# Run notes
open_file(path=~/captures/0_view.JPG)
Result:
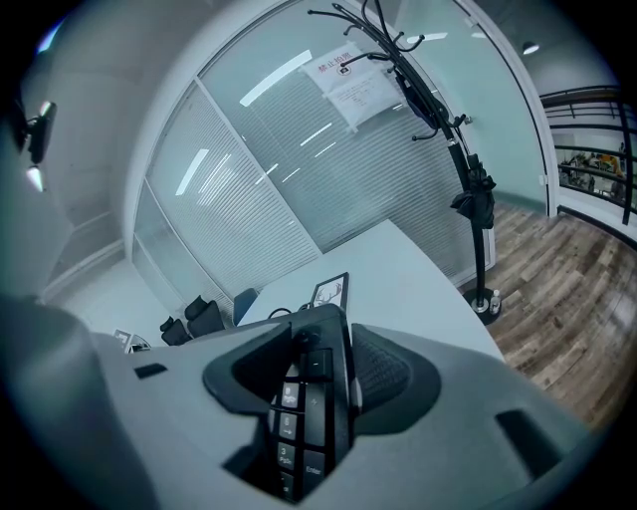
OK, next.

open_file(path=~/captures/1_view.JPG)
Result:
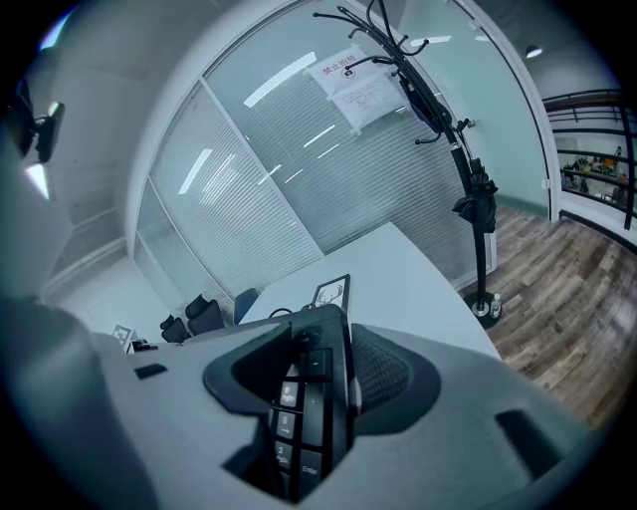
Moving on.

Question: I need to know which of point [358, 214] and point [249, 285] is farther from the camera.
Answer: point [249, 285]

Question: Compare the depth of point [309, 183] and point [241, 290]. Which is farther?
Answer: point [241, 290]

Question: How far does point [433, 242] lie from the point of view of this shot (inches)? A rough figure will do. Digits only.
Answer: 31

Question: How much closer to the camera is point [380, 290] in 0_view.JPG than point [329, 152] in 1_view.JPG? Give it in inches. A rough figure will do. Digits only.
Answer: 13

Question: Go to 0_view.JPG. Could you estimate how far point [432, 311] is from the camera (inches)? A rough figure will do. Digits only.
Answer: 9

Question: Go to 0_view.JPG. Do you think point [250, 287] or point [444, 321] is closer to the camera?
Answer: point [444, 321]

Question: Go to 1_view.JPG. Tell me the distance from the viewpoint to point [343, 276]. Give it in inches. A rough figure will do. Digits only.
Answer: 22

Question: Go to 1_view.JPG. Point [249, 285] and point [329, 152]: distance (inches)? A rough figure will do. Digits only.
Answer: 46

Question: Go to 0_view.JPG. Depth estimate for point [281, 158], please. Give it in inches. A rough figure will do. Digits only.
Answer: 30

